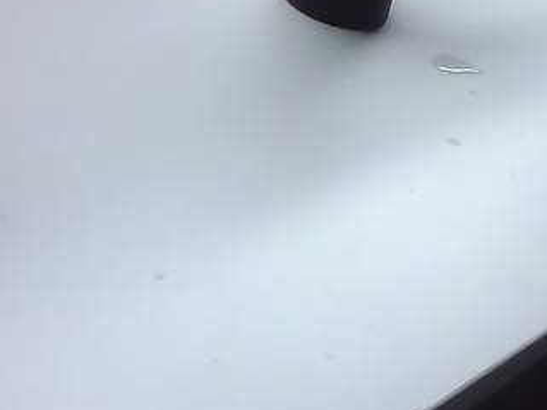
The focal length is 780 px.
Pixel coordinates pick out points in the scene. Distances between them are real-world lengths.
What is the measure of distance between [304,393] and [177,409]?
3.8 centimetres

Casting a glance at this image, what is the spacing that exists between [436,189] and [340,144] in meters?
0.047

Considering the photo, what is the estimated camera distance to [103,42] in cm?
36.9

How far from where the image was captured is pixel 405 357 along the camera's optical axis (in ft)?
0.861

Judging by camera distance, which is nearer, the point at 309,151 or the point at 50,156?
the point at 50,156

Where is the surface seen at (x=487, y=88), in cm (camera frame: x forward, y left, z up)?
(41.2, -11.6, 6.4)

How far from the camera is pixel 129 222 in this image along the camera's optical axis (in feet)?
0.942

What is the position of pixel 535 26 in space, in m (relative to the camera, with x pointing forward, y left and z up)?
(0.482, -0.168, 0.115)

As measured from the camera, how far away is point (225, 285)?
0.273 m

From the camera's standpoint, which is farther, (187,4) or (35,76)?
(187,4)

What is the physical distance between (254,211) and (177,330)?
65mm

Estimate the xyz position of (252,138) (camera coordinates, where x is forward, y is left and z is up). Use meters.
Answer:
(0.337, 0.009, 0.029)

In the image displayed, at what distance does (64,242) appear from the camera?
275 mm

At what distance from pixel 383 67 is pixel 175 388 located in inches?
8.86

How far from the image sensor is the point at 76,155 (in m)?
0.308

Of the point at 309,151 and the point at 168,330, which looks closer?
the point at 168,330

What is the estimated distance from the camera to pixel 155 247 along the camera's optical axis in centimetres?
28.0

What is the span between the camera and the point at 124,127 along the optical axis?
326 mm

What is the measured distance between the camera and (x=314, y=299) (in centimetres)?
27.5

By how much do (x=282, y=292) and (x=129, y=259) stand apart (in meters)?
0.052

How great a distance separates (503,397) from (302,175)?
12.2 centimetres

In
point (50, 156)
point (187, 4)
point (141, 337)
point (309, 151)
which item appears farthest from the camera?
point (187, 4)

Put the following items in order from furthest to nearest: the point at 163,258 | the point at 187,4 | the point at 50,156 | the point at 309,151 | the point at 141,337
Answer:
the point at 187,4, the point at 309,151, the point at 50,156, the point at 163,258, the point at 141,337
